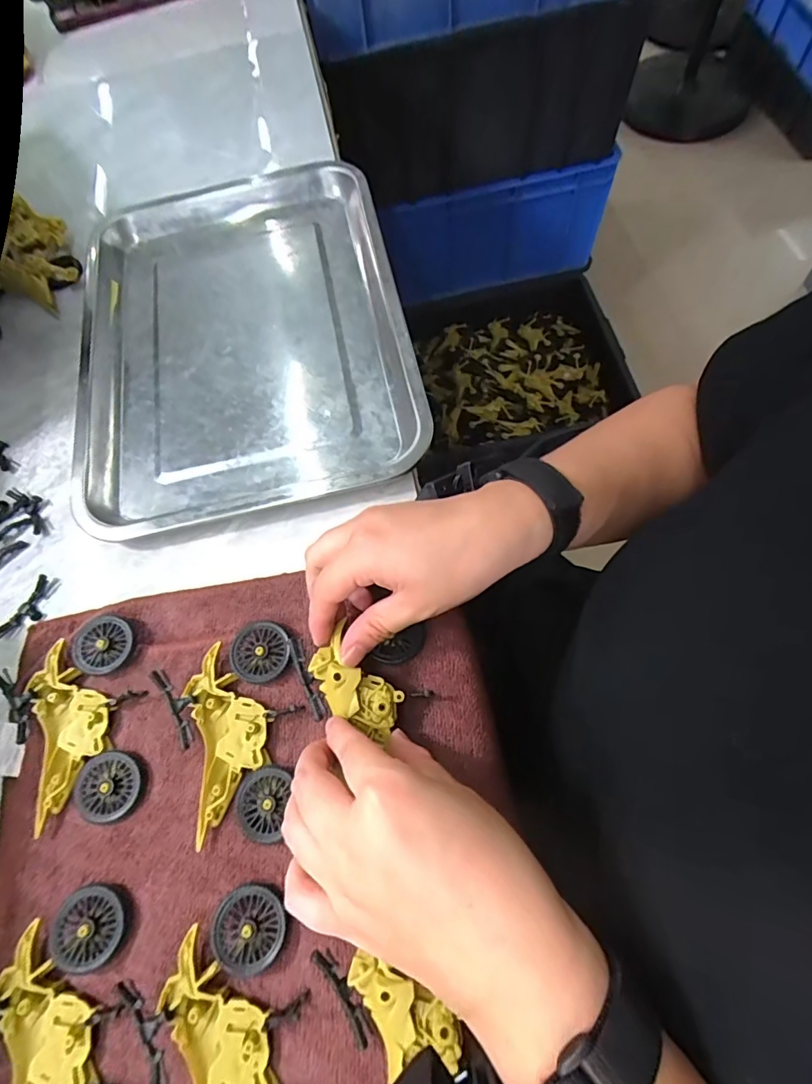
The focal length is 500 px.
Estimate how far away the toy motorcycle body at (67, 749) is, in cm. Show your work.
Edge pixels: (64, 639), (35, 838)
Real size ~ 12.2 cm
Size in the image = sqrt((64 - 35)**2 + (838 - 639)**2) = 201 px
Depth = focal length * real size / size in the image = 500 * 12.2 / 201 = 30.3 cm
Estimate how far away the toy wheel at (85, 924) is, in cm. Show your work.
Edge pixels: (89, 884), (89, 974)
Real size ~ 4.7 cm
Size in the image = 974 - 884 = 90 px
Depth = focal length * real size / size in the image = 500 * 4.7 / 90 = 26.1 cm
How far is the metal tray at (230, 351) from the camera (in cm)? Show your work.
Edge pixels: (71, 479), (426, 395)
Real size ~ 30.6 cm
Size in the image = sqrt((426 - 71)**2 + (479 - 395)**2) = 365 px
Depth = focal length * real size / size in the image = 500 * 30.6 / 365 = 41.9 cm
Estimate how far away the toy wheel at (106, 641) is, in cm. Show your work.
Edge pixels: (70, 645), (135, 645)
Real size ~ 4.2 cm
Size in the image = 135 - 70 = 65 px
Depth = focal length * real size / size in the image = 500 * 4.2 / 65 = 32.3 cm
